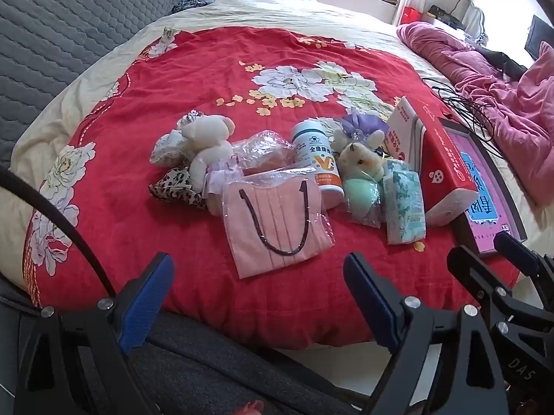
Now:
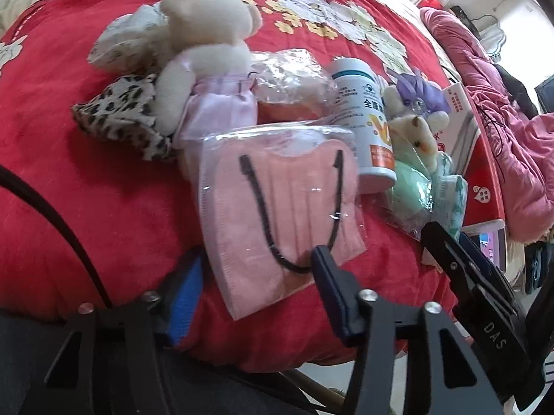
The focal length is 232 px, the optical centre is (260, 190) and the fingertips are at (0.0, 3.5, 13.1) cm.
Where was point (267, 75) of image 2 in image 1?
[243, 154]
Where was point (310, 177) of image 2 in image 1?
[282, 197]
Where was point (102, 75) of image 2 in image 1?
[159, 169]
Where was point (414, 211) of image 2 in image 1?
[367, 207]
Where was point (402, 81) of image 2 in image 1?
[343, 122]
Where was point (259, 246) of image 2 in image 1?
[251, 235]
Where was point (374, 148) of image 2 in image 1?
[318, 175]
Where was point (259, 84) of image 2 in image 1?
[239, 160]
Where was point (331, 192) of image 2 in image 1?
[299, 205]
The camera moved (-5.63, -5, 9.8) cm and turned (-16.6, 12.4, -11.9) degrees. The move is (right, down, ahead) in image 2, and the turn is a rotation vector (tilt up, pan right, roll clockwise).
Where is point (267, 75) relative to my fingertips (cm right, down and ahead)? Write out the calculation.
In image 1: (243, 154)
Lens distortion: small
With the camera's turn undone = (243, 154) rotated by (16.6, -12.4, 11.9) degrees = (203, 68)
Parallax in x = 203 - 267 = -64 px
Pixels from centre = 203 - 260 = -57 px
Depth = (focal length * move right - pixels from centre * move ahead) / parallax = (232 * (-5.63) - (-57) * 9.8) / (-64) = (-1306.16 - (-558.6)) / (-64) = -747.56 / (-64) = 11.7 cm
Right of the camera ~ 0.4 cm
Down from the camera ~ -6.4 cm
From the fingertips = (right, down, depth) - fingertips = (0.4, -6.4, 11.7) - (0.0, 3.5, 13.1) = (0.4, -9.9, -1.4) cm
If I closed now, would that point be between the fingertips? no
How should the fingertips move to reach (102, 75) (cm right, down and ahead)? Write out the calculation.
In image 1: (159, 169)
Lens distortion: too large to triangulate
Depth ~ 11.7 cm
Right of the camera ~ -10.9 cm
Down from the camera ~ -7.9 cm
From the fingertips = (right, down, depth) - fingertips = (-10.9, -7.9, 11.7) - (0.0, 3.5, 13.1) = (-10.9, -11.4, -1.4) cm
If I closed now, would that point be between the fingertips? no
